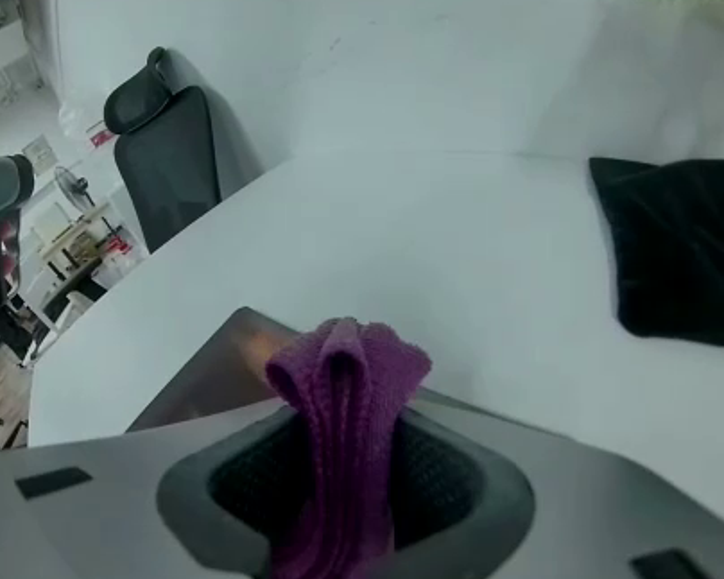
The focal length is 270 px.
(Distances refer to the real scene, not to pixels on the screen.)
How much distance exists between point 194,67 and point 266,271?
63.7 centimetres

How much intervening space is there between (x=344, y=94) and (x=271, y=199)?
0.201 metres

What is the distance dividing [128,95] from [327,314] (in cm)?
93.7

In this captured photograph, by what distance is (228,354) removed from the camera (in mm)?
182

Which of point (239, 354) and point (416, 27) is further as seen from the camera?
point (416, 27)

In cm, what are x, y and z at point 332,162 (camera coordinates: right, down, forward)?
(-5.0, -21.6, 42.7)

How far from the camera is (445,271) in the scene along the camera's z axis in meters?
0.191

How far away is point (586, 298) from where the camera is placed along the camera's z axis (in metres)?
0.143

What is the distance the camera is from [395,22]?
9.39 inches

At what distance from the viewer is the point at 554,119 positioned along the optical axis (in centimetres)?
23.3

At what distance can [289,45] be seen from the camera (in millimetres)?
327

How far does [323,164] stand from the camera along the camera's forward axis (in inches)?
16.99

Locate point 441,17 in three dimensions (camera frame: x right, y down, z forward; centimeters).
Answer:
(9.3, -30.1, 21.1)

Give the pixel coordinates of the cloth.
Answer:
[341, 456]

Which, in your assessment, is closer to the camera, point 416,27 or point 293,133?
point 416,27

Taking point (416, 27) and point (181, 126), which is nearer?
point (416, 27)

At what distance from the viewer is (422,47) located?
0.818 ft

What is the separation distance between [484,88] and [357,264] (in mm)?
261
